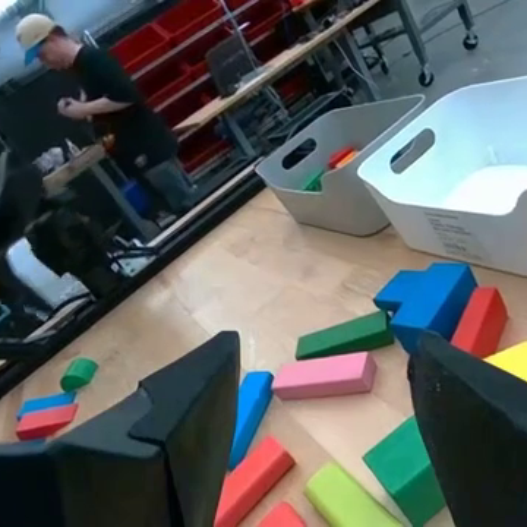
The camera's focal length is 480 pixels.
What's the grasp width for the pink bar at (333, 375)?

About 2.5 centimeters across.

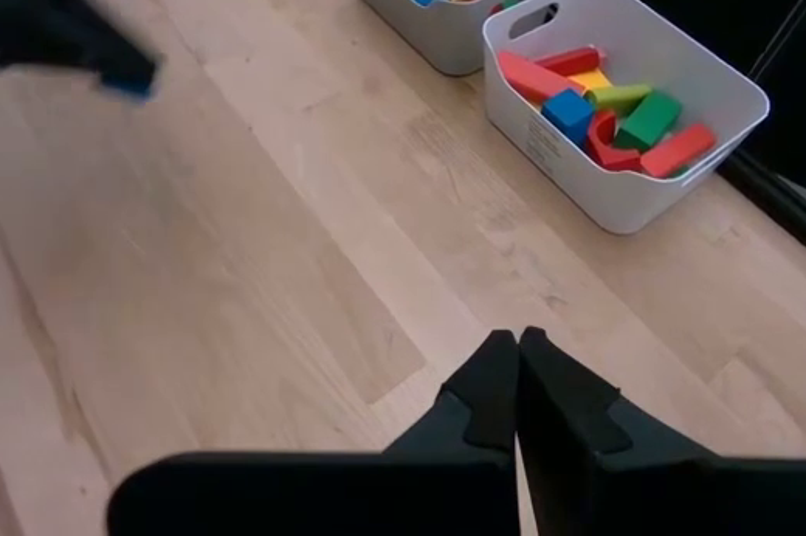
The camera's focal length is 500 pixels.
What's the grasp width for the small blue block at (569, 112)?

About 3.5 centimeters across.

